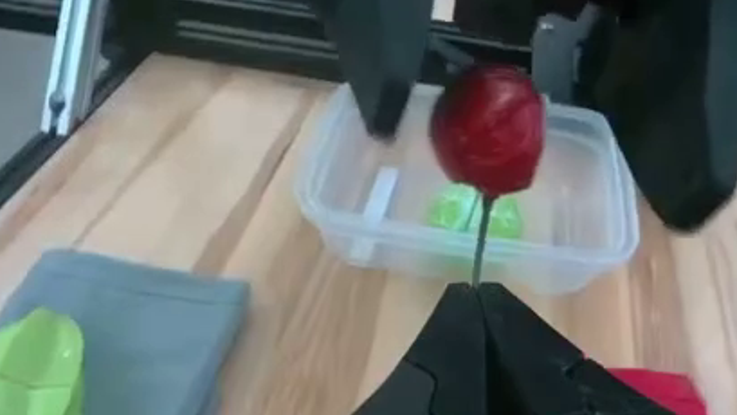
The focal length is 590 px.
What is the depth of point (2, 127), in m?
0.385
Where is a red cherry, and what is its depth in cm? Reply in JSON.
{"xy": [487, 129], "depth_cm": 9.6}
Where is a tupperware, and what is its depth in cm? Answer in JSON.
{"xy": [588, 230], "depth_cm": 33.2}
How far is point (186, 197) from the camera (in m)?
0.355
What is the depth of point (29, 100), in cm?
40.7
